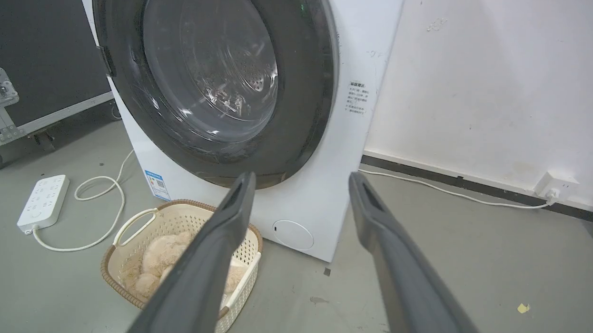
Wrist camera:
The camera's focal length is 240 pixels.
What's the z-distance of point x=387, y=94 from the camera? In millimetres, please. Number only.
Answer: 837
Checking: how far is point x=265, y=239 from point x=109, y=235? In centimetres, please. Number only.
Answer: 45.8
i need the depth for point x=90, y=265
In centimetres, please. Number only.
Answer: 59.3
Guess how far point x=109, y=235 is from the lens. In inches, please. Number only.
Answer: 26.3
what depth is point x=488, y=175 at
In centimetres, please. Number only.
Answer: 86.0
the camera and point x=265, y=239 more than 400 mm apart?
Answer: Yes.
